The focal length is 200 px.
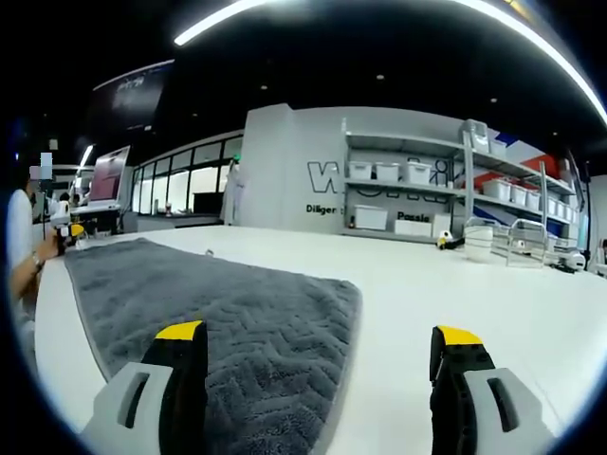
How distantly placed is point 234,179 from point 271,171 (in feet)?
1.896

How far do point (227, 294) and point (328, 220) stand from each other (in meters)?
2.658

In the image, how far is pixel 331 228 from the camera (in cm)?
286.7

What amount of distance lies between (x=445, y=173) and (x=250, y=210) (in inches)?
117.49

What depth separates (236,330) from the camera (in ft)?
0.542

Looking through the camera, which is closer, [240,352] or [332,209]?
[240,352]

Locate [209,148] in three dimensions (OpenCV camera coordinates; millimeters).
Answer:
(-2527, -2111, 3953)

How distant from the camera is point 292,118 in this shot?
2820mm

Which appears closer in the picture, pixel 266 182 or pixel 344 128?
pixel 344 128

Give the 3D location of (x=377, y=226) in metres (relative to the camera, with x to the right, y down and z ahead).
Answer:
(0.746, -0.133, 2.333)

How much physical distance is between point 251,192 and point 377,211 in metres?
1.886

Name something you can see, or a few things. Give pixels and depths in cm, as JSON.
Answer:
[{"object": "towel", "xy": [209, 294], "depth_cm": 23.3}]

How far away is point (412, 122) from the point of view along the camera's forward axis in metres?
2.402

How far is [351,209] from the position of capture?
2747 mm

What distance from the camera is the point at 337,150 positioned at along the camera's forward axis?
2733 mm

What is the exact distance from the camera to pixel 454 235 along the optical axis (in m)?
2.228

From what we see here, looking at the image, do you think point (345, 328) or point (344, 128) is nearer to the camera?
point (345, 328)

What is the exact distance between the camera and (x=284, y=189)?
2.947 metres
